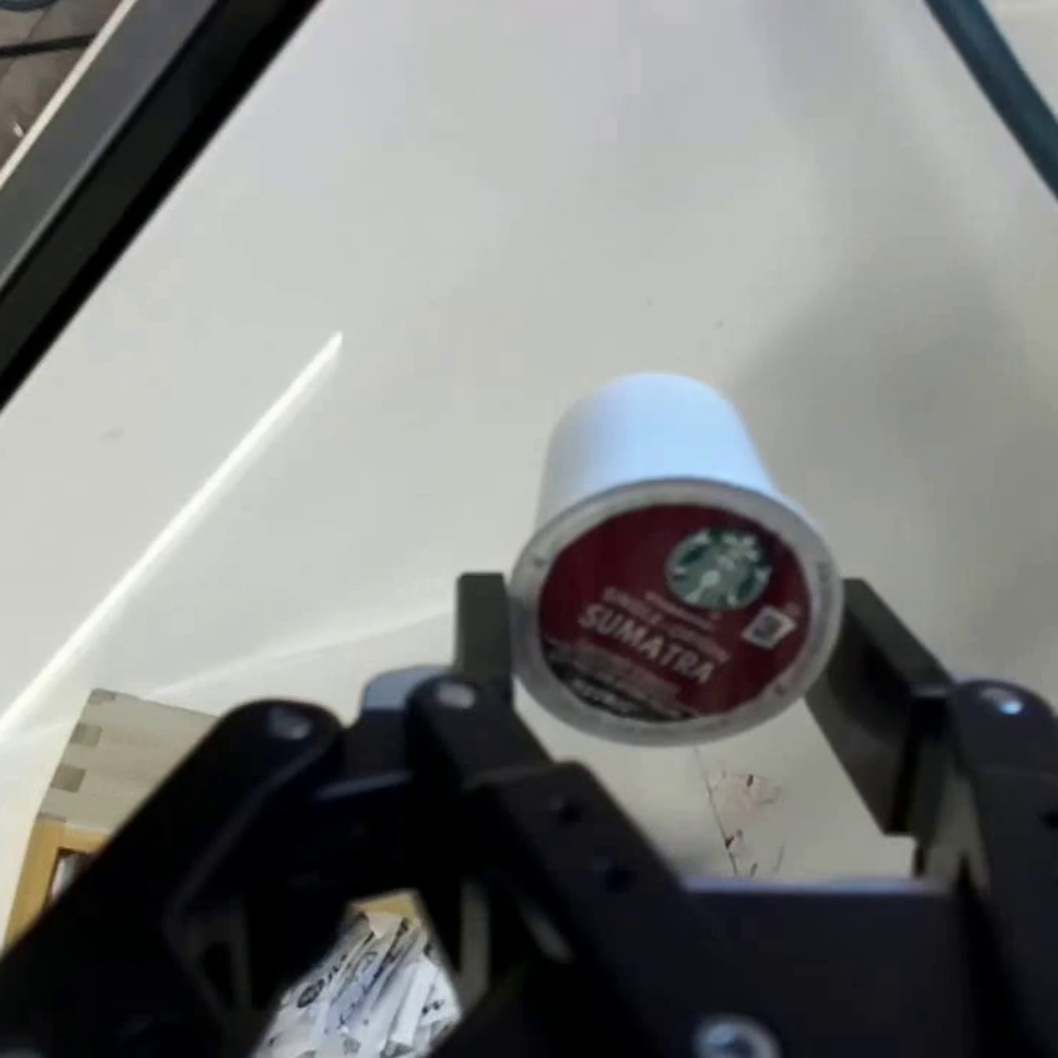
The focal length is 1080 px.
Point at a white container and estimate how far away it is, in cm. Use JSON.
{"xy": [678, 589], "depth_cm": 15.8}
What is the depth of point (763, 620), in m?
0.16
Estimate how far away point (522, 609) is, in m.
0.16
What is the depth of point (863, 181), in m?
0.29
